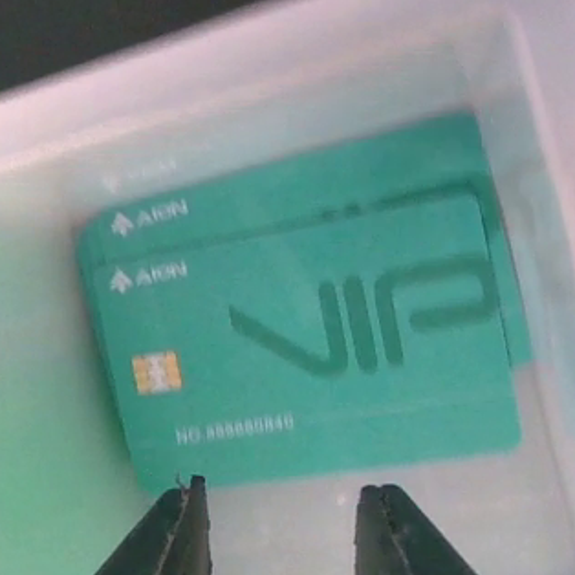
Q1. With axes x forward, y left, z up, give the vector in centimeters that goes from the camera to the thin teal plastic credit card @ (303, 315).
A1. (15.3, -0.9, -0.9)

